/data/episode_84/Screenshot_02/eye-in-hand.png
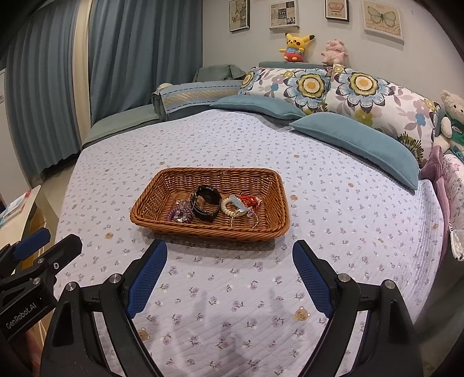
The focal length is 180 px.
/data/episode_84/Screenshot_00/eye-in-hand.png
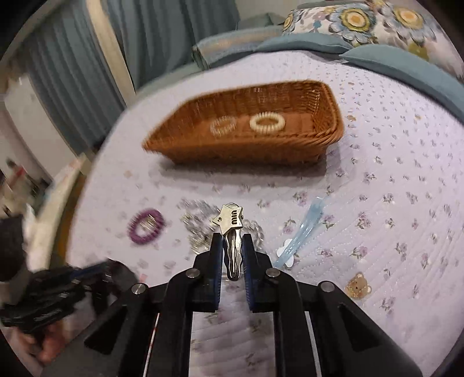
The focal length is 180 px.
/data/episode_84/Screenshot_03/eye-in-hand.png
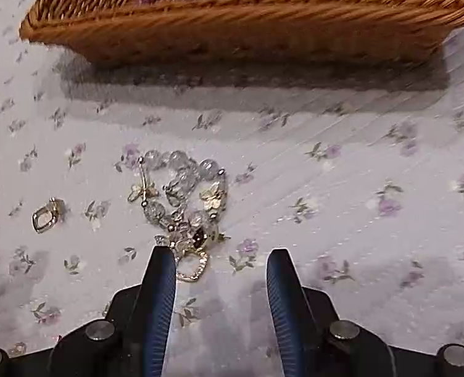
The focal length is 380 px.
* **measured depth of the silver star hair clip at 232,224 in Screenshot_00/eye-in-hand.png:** 12.4 centimetres
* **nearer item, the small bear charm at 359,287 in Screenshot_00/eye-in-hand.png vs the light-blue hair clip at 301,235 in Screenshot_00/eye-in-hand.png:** the small bear charm
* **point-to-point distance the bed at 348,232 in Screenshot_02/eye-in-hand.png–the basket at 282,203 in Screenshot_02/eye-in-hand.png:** 17.2 centimetres
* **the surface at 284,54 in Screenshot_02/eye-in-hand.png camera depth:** 101.5 centimetres
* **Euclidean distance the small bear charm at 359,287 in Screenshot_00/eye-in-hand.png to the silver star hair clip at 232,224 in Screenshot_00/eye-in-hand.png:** 11.7 centimetres
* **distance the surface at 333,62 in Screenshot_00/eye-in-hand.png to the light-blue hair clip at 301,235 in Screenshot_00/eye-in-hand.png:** 75.5 centimetres
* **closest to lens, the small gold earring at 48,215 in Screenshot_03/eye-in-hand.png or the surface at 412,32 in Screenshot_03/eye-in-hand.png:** the surface at 412,32 in Screenshot_03/eye-in-hand.png
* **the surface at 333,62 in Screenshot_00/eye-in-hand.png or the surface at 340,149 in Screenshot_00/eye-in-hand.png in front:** the surface at 340,149 in Screenshot_00/eye-in-hand.png
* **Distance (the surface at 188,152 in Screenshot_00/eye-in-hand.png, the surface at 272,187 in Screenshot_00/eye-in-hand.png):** 12.2 centimetres
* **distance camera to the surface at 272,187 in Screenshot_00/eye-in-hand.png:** 20.2 centimetres
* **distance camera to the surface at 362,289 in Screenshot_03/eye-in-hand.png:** 13.8 centimetres
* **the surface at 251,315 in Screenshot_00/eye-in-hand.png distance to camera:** 11.5 centimetres
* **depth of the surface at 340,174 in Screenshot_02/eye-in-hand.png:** 50.8 centimetres
